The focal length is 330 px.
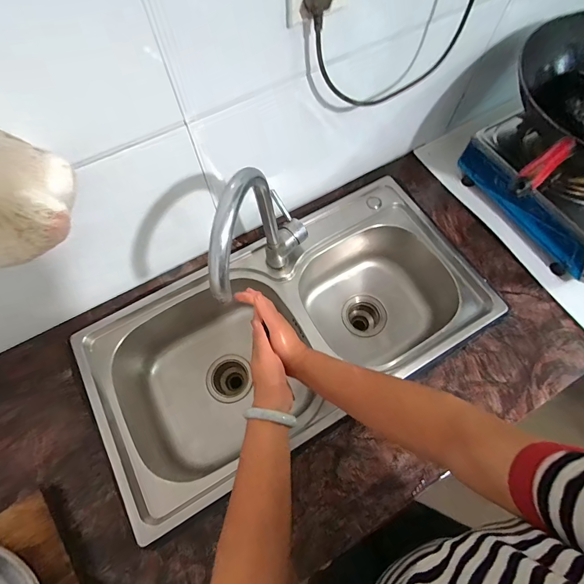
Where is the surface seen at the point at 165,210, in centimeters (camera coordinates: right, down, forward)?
(-21.2, -13.6, 55.7)

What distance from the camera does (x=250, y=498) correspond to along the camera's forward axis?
1.210 feet

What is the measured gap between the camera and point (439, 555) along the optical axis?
0.956 ft

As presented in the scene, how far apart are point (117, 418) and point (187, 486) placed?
16.9 cm

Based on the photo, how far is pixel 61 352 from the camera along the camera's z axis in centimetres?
63.1

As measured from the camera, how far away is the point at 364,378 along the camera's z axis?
0.431 metres

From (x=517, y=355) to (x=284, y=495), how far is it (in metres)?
0.489

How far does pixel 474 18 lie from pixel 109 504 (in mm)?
1054

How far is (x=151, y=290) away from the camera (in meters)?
0.670

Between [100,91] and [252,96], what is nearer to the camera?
[100,91]

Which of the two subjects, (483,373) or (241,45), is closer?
(483,373)

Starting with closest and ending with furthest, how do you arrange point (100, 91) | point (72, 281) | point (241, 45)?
point (100, 91) < point (72, 281) < point (241, 45)

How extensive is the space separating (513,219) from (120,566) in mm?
935

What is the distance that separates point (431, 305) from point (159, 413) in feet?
2.194

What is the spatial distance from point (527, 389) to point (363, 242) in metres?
0.424

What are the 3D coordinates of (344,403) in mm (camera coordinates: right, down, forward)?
(70, 150, 446)

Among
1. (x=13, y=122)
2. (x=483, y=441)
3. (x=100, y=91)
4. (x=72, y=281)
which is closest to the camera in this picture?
(x=483, y=441)

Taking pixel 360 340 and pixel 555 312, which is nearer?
pixel 555 312

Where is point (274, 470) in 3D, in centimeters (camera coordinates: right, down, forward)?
(-2.1, 20.9, 39.1)

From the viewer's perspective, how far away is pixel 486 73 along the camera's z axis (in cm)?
69.2

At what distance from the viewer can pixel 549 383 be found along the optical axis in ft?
1.942

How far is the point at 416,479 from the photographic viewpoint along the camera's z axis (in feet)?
1.764

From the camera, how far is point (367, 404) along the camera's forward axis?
427 mm
